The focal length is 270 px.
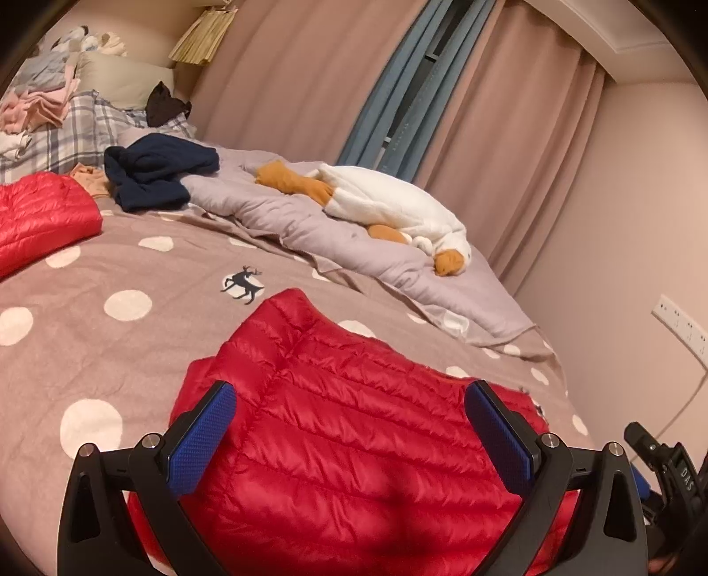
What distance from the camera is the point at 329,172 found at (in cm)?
73.4

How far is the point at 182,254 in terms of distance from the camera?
0.41m

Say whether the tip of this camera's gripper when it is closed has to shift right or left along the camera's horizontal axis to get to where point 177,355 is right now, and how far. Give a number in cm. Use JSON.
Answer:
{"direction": "left", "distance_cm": 19.2}

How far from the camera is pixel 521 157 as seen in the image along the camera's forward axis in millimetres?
1142

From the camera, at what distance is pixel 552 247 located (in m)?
1.29

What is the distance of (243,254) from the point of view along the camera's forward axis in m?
0.49

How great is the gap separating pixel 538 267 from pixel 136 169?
1.91 meters

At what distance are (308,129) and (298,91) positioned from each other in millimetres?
240

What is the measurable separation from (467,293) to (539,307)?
91.1 centimetres

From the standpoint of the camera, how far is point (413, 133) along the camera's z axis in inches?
45.78

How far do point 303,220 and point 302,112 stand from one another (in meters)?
1.01

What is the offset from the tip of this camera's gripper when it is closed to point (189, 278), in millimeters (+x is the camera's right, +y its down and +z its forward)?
(-254, -74, 238)

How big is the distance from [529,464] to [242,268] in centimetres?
48.5

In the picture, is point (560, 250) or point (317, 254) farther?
point (560, 250)

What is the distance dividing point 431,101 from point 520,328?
46.06 inches

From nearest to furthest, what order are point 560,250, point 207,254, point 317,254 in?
point 207,254, point 317,254, point 560,250

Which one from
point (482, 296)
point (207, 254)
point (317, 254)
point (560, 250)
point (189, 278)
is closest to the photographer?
point (189, 278)

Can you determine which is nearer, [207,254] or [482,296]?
[207,254]

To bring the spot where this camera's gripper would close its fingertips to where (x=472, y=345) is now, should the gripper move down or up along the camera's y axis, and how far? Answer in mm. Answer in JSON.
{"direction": "down", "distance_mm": 58}

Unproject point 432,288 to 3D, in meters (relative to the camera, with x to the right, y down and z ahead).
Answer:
(0.186, -0.036, 0.628)

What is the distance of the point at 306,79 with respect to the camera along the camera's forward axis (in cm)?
106.9

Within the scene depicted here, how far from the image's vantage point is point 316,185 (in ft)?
2.42

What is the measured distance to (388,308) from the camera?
1.798ft

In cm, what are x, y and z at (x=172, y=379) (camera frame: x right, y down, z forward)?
(-18.1, 7.5, 22.2)

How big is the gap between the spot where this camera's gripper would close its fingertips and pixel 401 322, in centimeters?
40.4

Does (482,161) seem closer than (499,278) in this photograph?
Yes

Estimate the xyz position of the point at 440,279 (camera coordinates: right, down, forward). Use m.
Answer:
(0.234, -0.066, 0.708)
